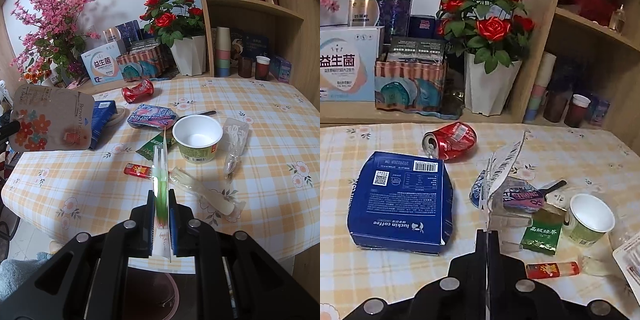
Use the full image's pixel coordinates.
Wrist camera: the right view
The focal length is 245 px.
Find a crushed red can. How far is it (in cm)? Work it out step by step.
Location: (452, 141)
Opposite edges: (424, 152), (475, 133)
Size in pixels = √((475 - 424)² + (152 - 133)²) = 54 px
True size ≈ 11.0 cm
Distance = focal length × true size / size in pixels = 245 × 11.0 / 54 = 49.9 cm
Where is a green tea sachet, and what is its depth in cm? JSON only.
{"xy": [543, 234], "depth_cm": 36.3}
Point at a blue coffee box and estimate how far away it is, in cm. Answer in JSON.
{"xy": [402, 205], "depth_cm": 31.6}
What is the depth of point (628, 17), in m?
0.696
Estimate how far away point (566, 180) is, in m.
0.517
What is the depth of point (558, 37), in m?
0.887
